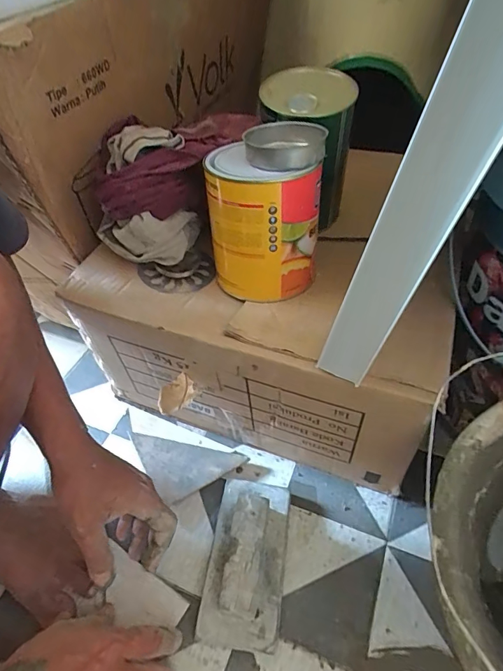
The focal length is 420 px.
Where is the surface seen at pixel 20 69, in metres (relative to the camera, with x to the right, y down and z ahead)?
(-0.194, -0.224, 0.351)

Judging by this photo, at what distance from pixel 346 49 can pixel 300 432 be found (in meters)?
0.55

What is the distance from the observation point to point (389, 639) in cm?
40.9

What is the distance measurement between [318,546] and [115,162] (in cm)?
46.6

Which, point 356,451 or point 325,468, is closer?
point 356,451

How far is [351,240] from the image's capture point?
51.3cm

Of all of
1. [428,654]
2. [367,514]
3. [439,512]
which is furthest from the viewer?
[367,514]

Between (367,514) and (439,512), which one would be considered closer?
(439,512)

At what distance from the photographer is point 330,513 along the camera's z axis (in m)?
0.49

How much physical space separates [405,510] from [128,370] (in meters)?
0.37

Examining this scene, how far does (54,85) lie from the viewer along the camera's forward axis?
0.39 m

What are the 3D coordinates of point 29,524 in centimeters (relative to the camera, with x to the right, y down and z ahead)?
(-24.3, 20.6, 45.7)

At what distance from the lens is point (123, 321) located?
42.1 centimetres

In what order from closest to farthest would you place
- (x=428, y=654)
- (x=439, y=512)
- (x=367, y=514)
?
(x=439, y=512)
(x=428, y=654)
(x=367, y=514)

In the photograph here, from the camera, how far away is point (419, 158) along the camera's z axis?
0.27 metres

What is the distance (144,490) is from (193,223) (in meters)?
0.29

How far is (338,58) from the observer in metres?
0.63

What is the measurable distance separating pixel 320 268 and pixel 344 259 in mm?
33

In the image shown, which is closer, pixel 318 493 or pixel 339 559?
pixel 339 559

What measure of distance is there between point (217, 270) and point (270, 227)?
9.1 cm

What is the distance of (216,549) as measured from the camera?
0.46 metres

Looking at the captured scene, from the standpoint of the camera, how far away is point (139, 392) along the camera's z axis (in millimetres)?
545

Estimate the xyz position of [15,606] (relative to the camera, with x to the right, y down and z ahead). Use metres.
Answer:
(-0.244, 0.280, 0.432)
